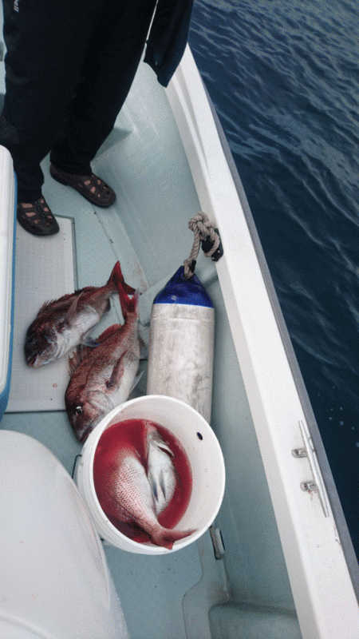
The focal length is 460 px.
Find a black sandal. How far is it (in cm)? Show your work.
Pixel: (86, 186)
Edge pixels: (49, 168), (114, 200)
Span in the image = sqrt((114 - 49)^2 + (200 - 168)^2) = 72 px
True span ≈ 26.1 cm
Distance from the camera = focal length * true span / span in the image = 460 * 26.1 / 72 = 166.8 cm
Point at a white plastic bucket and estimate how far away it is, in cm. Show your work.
Pixel: (197, 458)
Edge pixels: (128, 550), (187, 405)
Span in the image = sqrt((187 - 128)^2 + (550 - 405)^2) = 157 px
True span ≈ 34.6 cm
Distance from the camera = focal length * true span / span in the image = 460 * 34.6 / 157 = 101.4 cm
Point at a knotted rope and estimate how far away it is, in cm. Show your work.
Pixel: (199, 237)
Edge pixels: (187, 279), (207, 216)
Span in the image = sqrt((207 - 187)^2 + (279 - 216)^2) = 66 px
True span ≈ 17.3 cm
Distance from the camera = focal length * true span / span in the image = 460 * 17.3 / 66 = 120.6 cm
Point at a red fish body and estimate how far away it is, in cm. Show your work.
Pixel: (103, 371)
Edge pixels: (76, 434), (136, 294)
Span in the image = sqrt((136 - 76)^2 + (434 - 294)^2) = 152 px
True span ≈ 42.6 cm
Distance from the camera = focal length * true span / span in the image = 460 * 42.6 / 152 = 128.9 cm
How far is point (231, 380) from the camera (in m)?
1.19
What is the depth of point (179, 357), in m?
1.18
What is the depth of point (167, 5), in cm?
116.7
